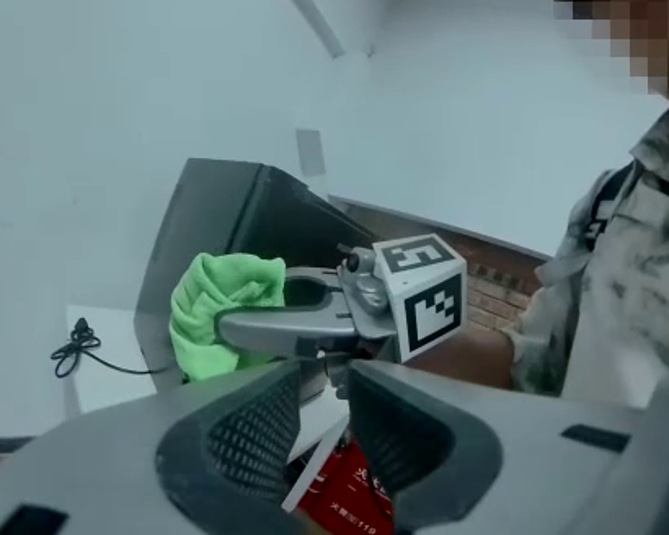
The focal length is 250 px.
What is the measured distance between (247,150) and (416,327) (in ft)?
3.173

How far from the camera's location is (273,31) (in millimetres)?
722

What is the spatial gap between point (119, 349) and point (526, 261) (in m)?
1.351

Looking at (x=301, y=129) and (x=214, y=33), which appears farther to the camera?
(x=301, y=129)

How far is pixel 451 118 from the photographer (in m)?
0.915

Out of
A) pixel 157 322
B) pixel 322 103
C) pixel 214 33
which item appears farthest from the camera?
pixel 322 103

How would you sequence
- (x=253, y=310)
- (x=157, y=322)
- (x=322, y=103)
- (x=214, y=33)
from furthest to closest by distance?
(x=322, y=103) > (x=214, y=33) > (x=157, y=322) > (x=253, y=310)

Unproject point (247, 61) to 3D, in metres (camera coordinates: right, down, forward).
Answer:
(-0.331, -0.774, 0.709)

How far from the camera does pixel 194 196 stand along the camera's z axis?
0.429 metres

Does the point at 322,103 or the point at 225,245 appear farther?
the point at 322,103

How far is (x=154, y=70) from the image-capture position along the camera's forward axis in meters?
0.491

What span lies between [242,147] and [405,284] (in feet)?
3.092

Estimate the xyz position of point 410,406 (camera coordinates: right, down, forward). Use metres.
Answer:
(0.024, 0.046, 0.075)

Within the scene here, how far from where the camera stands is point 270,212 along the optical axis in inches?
12.90

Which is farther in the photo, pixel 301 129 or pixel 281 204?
pixel 301 129

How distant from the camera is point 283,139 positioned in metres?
1.007

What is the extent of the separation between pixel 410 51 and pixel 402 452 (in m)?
1.656

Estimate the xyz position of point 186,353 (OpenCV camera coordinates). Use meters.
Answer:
(-0.111, 0.068, 0.169)

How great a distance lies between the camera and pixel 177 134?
2.111 ft

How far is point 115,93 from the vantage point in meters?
0.440

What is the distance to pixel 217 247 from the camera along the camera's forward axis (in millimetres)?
343

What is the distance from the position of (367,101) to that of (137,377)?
145.0cm

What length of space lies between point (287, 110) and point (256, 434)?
1.181 meters
